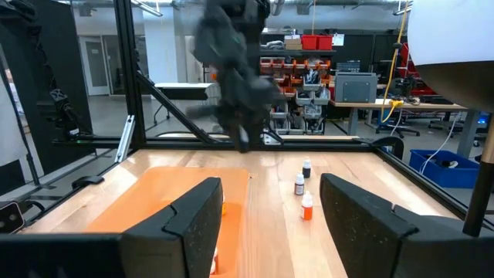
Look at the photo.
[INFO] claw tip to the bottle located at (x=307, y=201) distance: 13.5 in
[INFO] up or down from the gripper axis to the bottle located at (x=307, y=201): down
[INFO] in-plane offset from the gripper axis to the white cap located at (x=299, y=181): 3.6 in to the right and 7.9 in down
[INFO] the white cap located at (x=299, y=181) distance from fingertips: 16.3 in
